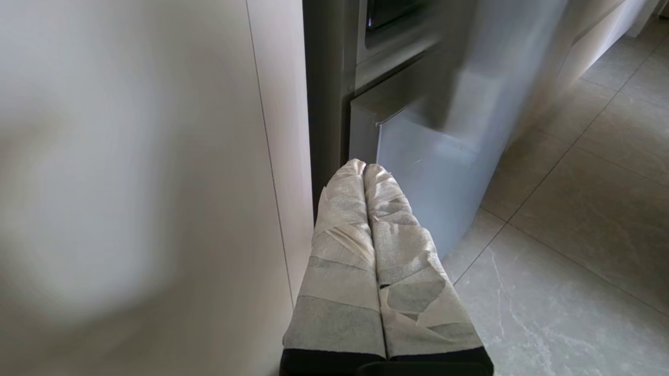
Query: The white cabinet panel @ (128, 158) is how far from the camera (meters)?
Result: The camera is 0.288 meters from the white cabinet panel @ (128, 158).
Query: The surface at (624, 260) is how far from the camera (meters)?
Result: The camera is 1.174 meters from the surface at (624, 260).
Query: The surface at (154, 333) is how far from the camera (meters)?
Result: The camera is 0.407 meters from the surface at (154, 333).
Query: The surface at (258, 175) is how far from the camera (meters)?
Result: The camera is 0.424 meters from the surface at (258, 175).
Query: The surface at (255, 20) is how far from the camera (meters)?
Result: The camera is 0.323 meters from the surface at (255, 20).
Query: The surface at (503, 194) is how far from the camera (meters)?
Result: The camera is 1.344 meters from the surface at (503, 194).
